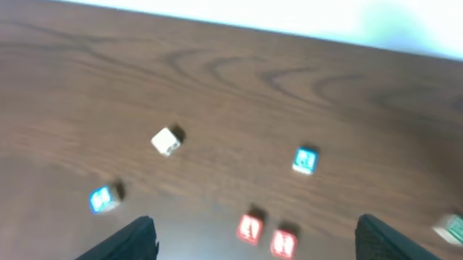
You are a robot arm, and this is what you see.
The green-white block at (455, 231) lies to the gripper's right.
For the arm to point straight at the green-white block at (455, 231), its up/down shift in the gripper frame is 8.6 inches down.
